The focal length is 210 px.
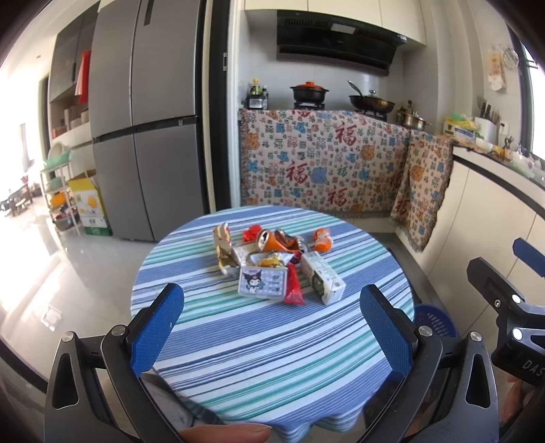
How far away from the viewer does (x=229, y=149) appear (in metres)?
0.98

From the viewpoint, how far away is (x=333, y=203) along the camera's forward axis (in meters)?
1.15

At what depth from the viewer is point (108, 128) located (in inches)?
36.45

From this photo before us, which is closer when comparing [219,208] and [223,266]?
[223,266]

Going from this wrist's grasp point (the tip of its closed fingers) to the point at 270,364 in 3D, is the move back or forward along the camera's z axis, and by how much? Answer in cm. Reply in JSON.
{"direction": "forward", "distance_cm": 14.6}

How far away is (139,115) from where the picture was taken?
2.927 ft

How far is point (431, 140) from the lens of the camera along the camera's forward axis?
787 millimetres

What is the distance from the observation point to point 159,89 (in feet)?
2.69

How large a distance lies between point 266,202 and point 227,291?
0.81 m

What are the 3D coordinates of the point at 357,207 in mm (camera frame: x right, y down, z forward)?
(513, -101, 1157)

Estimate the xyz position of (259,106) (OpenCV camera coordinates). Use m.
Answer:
(-0.061, -0.659, 1.041)

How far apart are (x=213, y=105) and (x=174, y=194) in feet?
1.83

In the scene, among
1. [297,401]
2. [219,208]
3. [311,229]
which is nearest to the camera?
[297,401]

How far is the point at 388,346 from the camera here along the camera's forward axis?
7.1cm

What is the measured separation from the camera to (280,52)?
1.13m

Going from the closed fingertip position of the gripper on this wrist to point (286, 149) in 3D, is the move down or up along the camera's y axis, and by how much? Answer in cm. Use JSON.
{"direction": "up", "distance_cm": 41.7}

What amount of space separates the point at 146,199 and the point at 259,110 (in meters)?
0.88

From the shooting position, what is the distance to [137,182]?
3.654 ft

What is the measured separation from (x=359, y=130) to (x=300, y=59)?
80.4cm

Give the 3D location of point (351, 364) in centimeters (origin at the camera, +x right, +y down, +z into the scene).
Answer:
(13.3, 22.9, 27.0)

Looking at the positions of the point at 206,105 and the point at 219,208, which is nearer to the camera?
the point at 206,105

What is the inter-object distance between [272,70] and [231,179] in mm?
973

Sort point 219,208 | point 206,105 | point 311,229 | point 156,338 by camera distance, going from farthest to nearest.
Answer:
point 219,208 → point 206,105 → point 311,229 → point 156,338

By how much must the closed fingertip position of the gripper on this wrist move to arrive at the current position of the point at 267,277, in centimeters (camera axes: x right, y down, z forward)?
(-0.5, 6.0, 24.1)

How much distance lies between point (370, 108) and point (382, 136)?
29.9 cm

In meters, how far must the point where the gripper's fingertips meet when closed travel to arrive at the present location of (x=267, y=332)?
0.25
